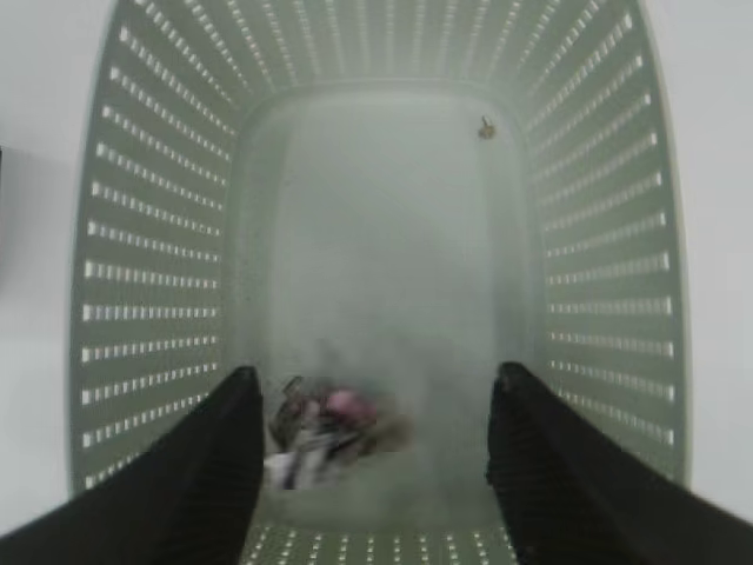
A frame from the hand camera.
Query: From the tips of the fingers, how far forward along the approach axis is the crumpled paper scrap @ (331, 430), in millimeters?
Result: Approx. 72 mm.
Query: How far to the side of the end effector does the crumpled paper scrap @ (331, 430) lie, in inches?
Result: It's 0.6 in left.
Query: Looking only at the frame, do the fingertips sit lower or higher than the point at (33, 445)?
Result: The fingertips are higher in the frame.
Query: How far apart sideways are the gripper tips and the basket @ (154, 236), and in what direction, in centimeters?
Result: Close to 7.1 cm left.
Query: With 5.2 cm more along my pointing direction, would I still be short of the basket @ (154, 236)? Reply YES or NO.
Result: YES
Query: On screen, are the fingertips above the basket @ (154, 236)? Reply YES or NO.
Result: NO.
